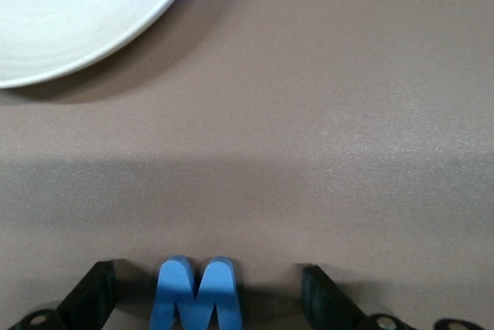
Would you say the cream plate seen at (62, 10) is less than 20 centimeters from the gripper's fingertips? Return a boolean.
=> True
